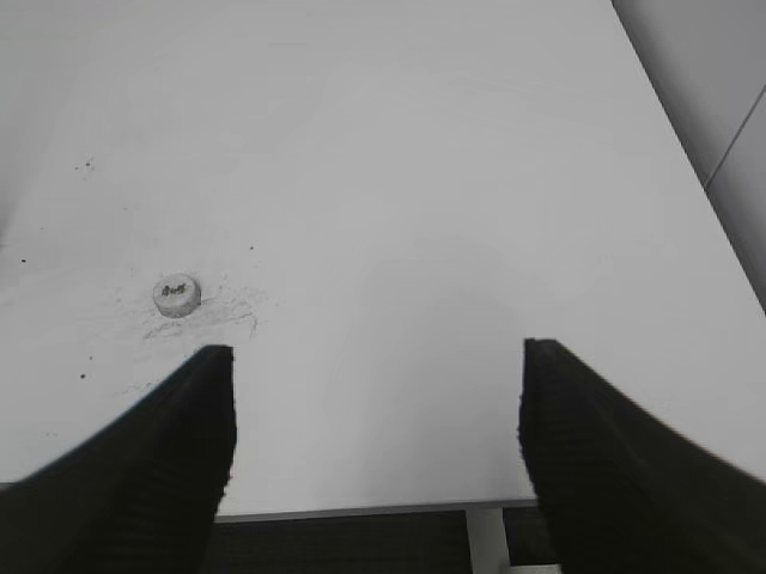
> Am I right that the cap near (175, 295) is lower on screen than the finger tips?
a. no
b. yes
a. no
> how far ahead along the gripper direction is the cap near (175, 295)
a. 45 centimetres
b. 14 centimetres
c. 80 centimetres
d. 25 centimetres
d. 25 centimetres
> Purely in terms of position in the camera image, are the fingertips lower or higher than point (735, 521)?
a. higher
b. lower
a. higher
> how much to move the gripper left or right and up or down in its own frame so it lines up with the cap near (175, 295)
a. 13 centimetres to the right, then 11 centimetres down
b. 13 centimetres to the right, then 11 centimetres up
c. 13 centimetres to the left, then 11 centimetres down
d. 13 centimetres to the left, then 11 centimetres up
c. 13 centimetres to the left, then 11 centimetres down
